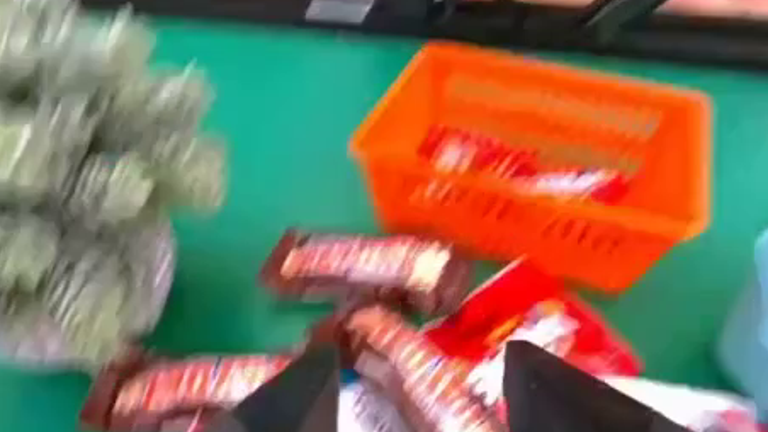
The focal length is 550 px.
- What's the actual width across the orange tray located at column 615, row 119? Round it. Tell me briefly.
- The width across the orange tray located at column 615, row 119 works out to 6 in.
